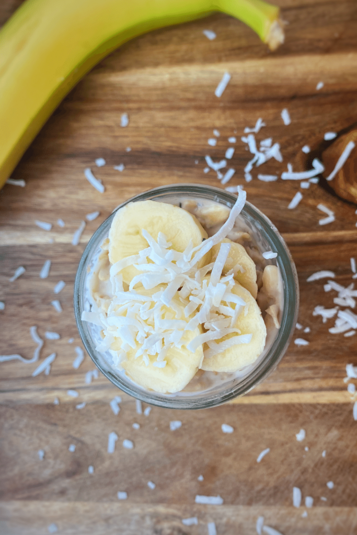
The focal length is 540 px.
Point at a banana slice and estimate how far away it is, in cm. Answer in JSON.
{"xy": [173, 357], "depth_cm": 16.8}
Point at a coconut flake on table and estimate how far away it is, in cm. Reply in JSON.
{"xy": [304, 173], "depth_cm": 22.1}
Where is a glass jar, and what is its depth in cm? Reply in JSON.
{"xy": [232, 381], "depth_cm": 18.0}
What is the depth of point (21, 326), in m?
0.23
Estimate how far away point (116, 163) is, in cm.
22.7
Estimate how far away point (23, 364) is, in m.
0.23
